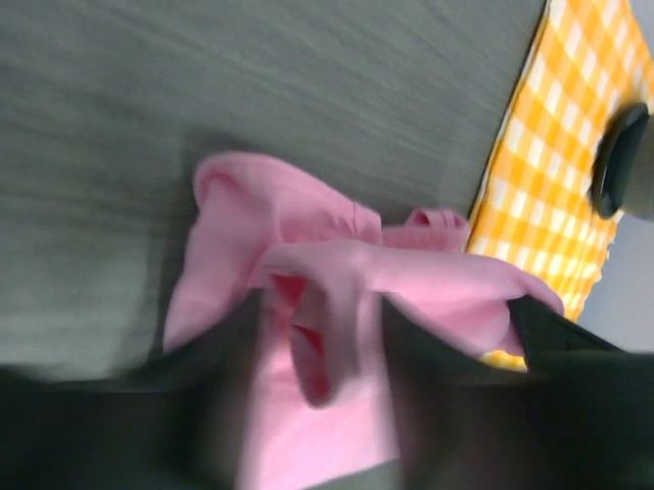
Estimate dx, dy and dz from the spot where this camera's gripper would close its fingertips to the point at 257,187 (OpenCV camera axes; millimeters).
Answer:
(-26, -43, 15)

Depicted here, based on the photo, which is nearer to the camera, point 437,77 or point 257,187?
point 257,187

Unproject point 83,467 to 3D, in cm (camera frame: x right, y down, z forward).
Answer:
(-4.0, 3.6, 6.4)

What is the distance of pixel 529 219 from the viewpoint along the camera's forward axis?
0.399 m

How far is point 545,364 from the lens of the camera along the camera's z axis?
0.251 feet

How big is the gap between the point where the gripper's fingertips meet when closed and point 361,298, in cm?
1.6

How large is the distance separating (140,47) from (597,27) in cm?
42.1

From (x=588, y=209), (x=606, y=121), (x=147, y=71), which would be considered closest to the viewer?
(x=147, y=71)

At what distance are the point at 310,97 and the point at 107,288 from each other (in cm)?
12.4

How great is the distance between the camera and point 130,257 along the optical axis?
0.161m

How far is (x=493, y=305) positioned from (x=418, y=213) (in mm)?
81

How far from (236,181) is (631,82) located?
53.4cm

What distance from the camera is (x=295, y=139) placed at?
0.643ft

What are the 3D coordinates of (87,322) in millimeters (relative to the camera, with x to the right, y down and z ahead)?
(-95, 30, 157)

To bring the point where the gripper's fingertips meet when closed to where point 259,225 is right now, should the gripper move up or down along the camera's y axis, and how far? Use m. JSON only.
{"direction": "up", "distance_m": 0.027}

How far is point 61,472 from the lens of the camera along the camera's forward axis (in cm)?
6.1

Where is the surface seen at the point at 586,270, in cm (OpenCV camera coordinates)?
(37.6, 3.3, 57.9)

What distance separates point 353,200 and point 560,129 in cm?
27.6

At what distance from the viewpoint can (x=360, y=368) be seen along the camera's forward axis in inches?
5.67

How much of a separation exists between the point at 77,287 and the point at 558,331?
0.754ft

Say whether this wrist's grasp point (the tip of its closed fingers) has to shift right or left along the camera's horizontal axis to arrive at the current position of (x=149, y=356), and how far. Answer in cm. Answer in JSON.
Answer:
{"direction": "left", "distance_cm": 3.4}

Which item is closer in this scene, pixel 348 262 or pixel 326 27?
pixel 348 262

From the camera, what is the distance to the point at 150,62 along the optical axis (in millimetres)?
145

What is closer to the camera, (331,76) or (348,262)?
(348,262)

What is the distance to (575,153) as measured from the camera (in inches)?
16.94

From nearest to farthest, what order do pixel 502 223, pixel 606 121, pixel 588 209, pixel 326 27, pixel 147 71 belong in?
pixel 147 71 < pixel 326 27 < pixel 502 223 < pixel 606 121 < pixel 588 209

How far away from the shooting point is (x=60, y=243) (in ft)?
0.469
